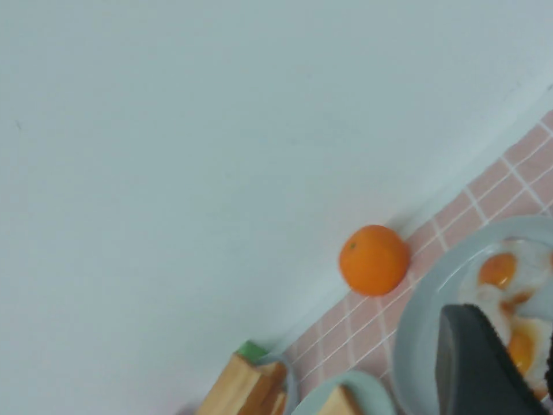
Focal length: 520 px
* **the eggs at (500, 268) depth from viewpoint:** 16.1in
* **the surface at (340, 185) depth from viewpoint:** 22.3in
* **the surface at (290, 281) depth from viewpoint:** 24.8in
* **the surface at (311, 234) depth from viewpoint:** 23.5in
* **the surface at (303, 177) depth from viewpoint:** 22.1in
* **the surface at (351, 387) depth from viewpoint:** 19.1in
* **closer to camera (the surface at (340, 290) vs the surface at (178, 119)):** the surface at (178, 119)
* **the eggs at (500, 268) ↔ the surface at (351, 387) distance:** 7.0in
